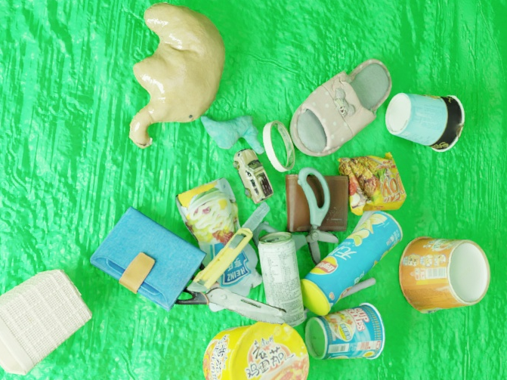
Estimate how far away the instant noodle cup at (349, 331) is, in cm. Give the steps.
Opposite edges: (304, 331), (384, 331)
Physical span ≈ 13.5 cm
Span in pixels = 384 - 304 = 80 px
Focal length ≈ 690 px
Depth = focal length · physical span / span in pixels = 690 · 13.5 / 80 = 116.4 cm
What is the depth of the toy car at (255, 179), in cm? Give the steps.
Opposite edges: (240, 150), (263, 201)
Physical span ≈ 9.1 cm
Span in pixels = √((263 - 240)² + (201 - 150)²) = 56 px
Depth = focal length · physical span / span in pixels = 690 · 9.1 / 56 = 112.1 cm
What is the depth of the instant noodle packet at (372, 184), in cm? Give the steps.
Opposite edges: (348, 201), (406, 192)
Physical span ≈ 10.6 cm
Span in pixels = √((406 - 348)² + (201 - 192)²) = 59 px
Depth = focal length · physical span / span in pixels = 690 · 10.6 / 59 = 124.0 cm
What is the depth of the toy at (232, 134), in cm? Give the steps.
Opposite edges: (200, 117), (264, 151)
Physical span ≈ 11.5 cm
Span in pixels = √((264 - 200)² + (151 - 117)²) = 72 px
Depth = focal length · physical span / span in pixels = 690 · 11.5 / 72 = 110.2 cm
